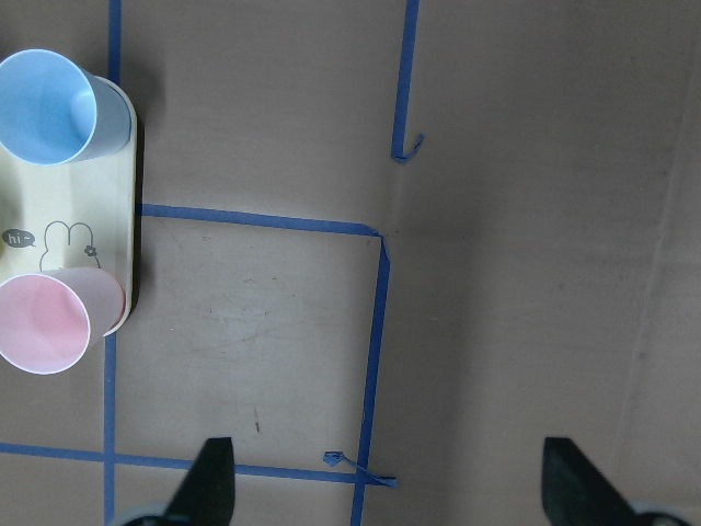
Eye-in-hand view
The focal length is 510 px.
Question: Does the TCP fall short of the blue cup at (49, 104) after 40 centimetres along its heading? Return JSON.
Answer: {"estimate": false}

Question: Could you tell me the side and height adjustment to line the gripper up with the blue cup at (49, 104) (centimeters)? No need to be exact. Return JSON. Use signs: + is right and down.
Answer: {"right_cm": -25, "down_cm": -16}

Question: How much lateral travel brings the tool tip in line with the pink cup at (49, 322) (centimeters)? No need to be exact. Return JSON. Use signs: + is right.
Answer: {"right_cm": -27}

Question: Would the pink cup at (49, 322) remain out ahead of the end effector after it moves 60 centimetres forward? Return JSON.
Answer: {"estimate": false}

